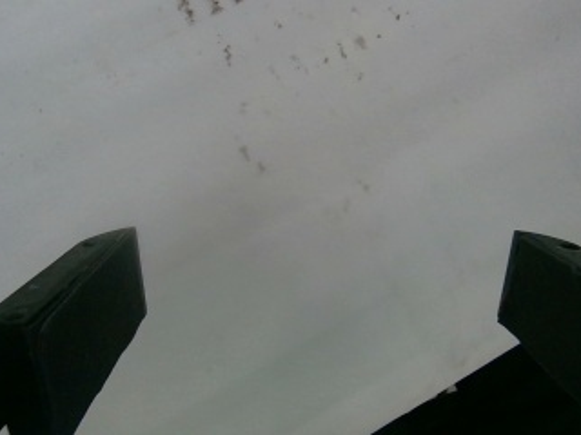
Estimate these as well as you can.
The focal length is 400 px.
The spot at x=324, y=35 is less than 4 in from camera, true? No
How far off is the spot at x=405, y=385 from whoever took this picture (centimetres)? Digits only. 21.3
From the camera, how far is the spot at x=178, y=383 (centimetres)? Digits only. 19.1
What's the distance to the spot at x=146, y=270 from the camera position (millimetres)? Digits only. 181
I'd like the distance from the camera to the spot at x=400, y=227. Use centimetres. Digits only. 20.2
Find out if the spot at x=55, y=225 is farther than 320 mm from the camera No
